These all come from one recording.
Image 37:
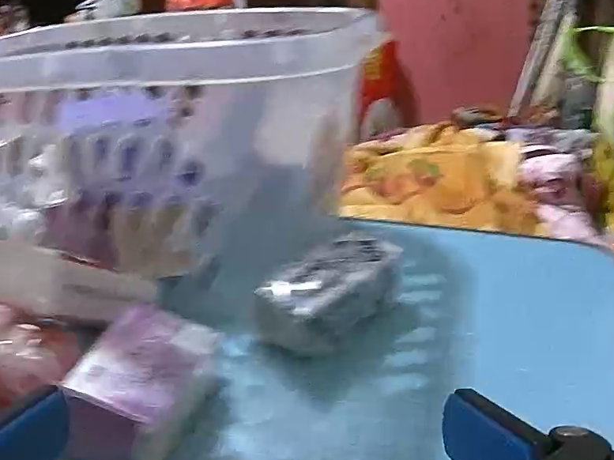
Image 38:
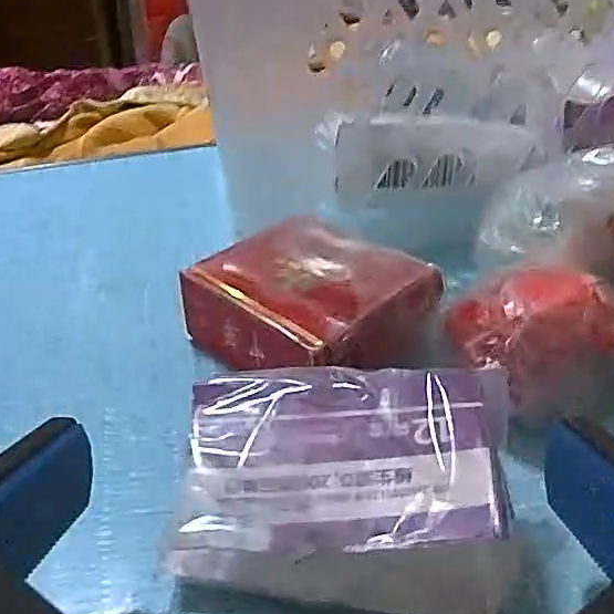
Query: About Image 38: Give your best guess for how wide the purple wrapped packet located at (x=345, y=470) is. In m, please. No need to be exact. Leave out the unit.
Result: 0.06
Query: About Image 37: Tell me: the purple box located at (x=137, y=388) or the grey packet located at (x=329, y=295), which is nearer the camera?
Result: purple box
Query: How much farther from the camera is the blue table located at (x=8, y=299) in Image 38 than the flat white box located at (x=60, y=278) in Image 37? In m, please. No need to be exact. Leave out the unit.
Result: 0.06
